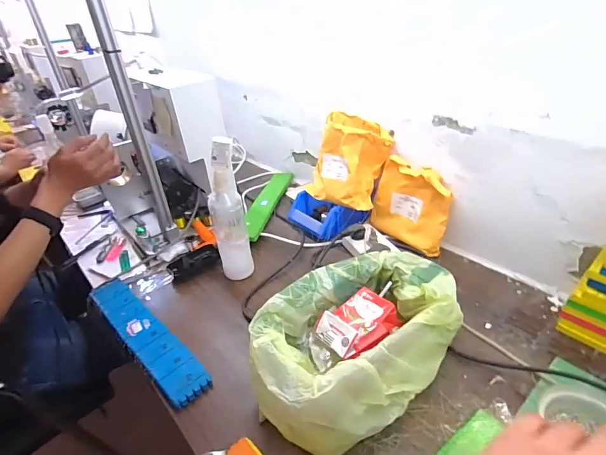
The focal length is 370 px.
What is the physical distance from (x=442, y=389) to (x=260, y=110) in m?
0.860

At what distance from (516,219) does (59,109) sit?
1.607m

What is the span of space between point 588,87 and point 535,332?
0.362 meters

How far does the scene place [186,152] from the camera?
76.7 centimetres

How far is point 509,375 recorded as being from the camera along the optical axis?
513 millimetres

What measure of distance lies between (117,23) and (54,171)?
1101 millimetres

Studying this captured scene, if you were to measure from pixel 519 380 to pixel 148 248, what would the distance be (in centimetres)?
73.9

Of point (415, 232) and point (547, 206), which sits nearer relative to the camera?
point (547, 206)

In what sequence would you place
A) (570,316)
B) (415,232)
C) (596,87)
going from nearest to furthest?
(596,87), (570,316), (415,232)

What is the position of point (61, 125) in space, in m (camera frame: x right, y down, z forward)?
(-0.948, -0.400, 1.435)

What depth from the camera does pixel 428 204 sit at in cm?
72.8

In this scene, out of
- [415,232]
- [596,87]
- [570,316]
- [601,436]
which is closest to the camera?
[601,436]

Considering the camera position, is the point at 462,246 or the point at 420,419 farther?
the point at 462,246

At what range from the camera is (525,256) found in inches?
25.94

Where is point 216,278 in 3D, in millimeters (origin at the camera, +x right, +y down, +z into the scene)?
(-176, 104, 741)

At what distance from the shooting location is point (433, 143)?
2.301ft

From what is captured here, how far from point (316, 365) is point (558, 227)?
0.451 m

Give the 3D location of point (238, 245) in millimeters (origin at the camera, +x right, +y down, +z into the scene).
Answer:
(-123, 35, 699)

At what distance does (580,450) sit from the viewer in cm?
25.3

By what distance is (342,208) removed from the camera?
2.636 feet

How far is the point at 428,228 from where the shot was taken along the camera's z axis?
73.7cm

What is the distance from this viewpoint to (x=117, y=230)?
3.016 feet

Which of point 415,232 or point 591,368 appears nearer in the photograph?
point 591,368
